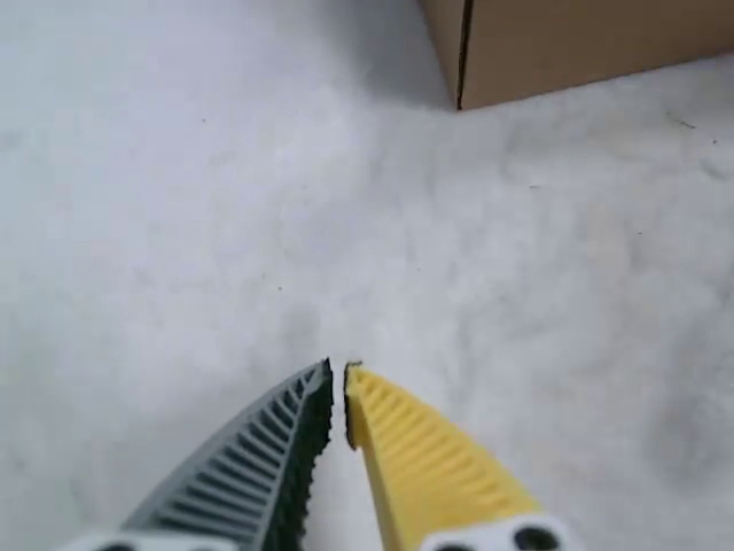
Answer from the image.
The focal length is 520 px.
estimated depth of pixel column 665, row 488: 0.139 m.
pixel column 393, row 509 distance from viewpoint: 0.082 m.
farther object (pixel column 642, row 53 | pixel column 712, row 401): Pixel column 642, row 53.
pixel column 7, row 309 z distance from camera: 0.175 m.
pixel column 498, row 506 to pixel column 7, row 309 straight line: 0.172 m.
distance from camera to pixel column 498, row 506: 0.081 m.
